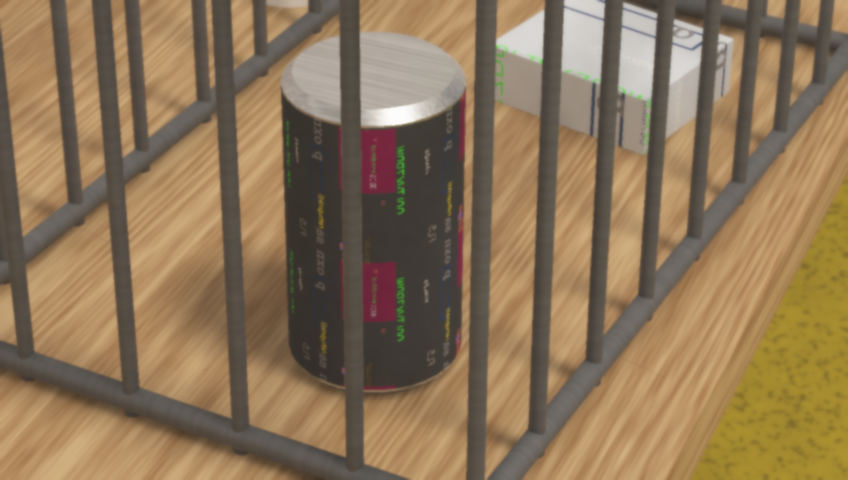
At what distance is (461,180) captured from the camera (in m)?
0.835

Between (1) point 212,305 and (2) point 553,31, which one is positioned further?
(1) point 212,305

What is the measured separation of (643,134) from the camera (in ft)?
3.297

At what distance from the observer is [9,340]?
89.1 cm

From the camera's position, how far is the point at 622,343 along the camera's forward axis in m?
0.876

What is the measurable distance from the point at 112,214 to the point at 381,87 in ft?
0.340

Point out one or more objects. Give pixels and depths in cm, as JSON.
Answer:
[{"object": "box", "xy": [586, 71], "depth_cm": 101.6}]

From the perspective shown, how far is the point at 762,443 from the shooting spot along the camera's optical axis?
84.64 inches

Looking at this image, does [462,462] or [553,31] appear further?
[462,462]

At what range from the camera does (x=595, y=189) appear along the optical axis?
2.698 feet

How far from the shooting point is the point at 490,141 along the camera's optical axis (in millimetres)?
710

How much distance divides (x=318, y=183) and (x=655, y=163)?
0.134 metres

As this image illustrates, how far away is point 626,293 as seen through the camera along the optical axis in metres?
0.920

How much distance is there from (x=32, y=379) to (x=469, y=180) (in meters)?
0.222

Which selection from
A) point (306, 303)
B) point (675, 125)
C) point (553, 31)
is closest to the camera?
point (553, 31)

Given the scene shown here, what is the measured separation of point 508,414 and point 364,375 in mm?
55

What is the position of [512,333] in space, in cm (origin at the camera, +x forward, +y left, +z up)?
(89.7, -3.4, -3.6)

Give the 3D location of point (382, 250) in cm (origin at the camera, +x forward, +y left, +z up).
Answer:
(82.3, 1.5, -0.4)
